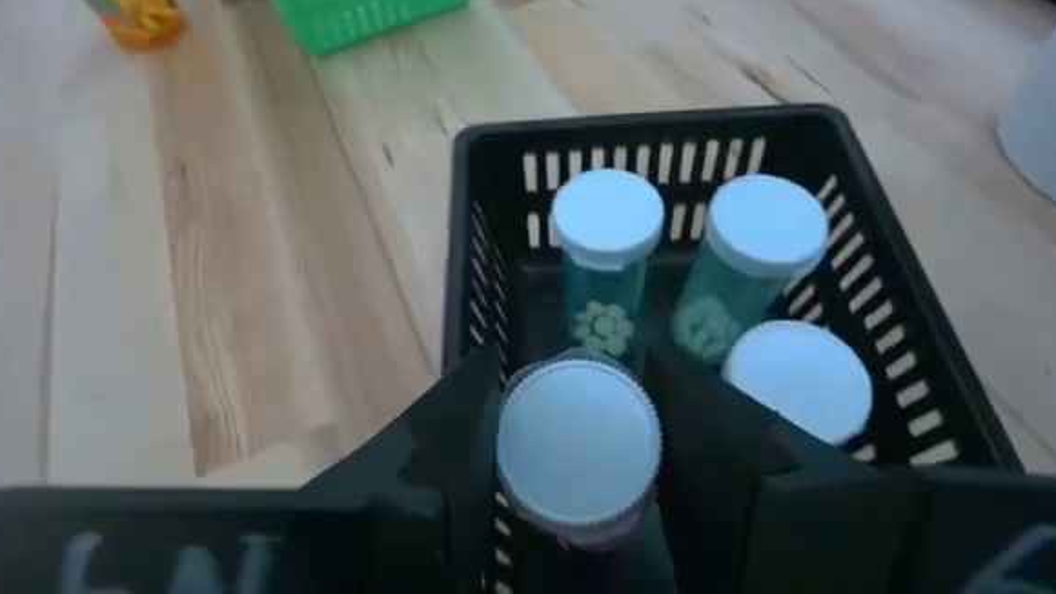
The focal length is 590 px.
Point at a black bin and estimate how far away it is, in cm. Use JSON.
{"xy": [865, 296], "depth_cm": 16.0}
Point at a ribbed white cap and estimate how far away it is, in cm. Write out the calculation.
Pixel: (578, 450)
Edges: (578, 359), (578, 545)
Apparent span = 545 − 359 = 186 px
Real span ≈ 2.6 cm
Distance from the camera = focal length × real span / apparent span = 590 × 2.6 / 186 = 8.2 cm
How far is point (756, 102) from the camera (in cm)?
25.1
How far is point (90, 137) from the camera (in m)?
0.274
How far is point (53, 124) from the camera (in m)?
0.282
